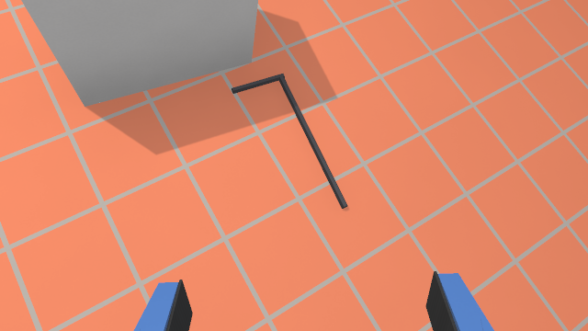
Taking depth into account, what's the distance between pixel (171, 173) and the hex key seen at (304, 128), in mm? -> Just about 64 mm.
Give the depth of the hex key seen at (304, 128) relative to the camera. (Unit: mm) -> The hex key seen at (304, 128) sits about 197 mm away.
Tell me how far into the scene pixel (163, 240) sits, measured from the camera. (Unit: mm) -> Looks like 170 mm.
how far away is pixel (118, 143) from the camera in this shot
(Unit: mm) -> It's roughly 182 mm from the lens.
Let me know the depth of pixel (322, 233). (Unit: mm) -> About 182 mm.
